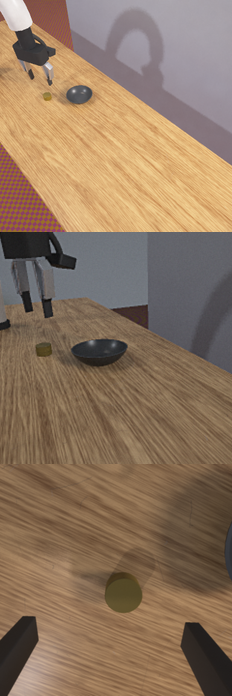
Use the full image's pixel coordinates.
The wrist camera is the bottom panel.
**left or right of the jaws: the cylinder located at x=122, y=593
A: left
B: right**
B: right

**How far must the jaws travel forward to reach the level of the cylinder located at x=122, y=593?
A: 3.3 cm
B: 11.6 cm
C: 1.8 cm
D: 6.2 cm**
D: 6.2 cm

